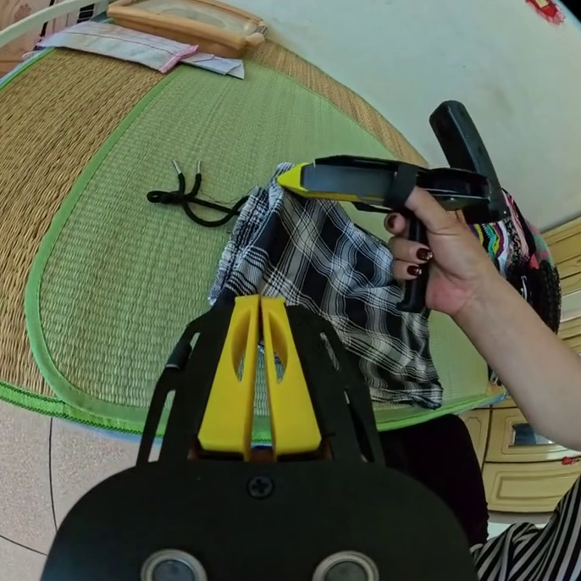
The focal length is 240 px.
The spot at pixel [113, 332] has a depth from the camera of 7.0 inches.
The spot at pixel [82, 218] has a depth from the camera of 7.3 inches.
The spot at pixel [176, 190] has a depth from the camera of 10.2 inches.
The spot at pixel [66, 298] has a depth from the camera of 6.2 inches.
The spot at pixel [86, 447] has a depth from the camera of 18.5 inches.
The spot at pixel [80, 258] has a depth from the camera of 6.8 inches.
